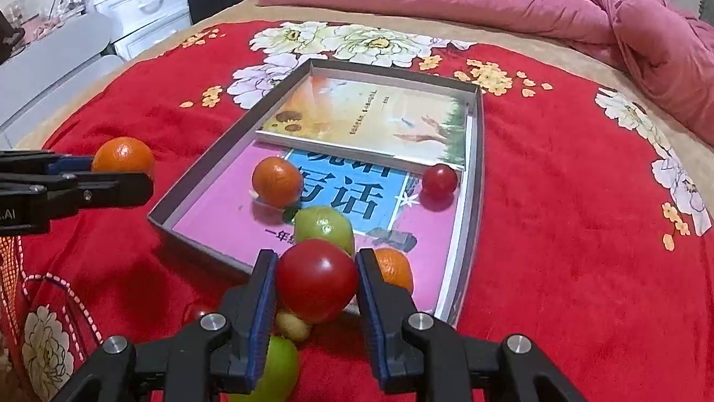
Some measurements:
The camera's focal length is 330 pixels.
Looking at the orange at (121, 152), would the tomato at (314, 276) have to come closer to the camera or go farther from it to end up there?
farther
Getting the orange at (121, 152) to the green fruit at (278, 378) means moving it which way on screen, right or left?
right
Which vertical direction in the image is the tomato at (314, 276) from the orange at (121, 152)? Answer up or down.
down
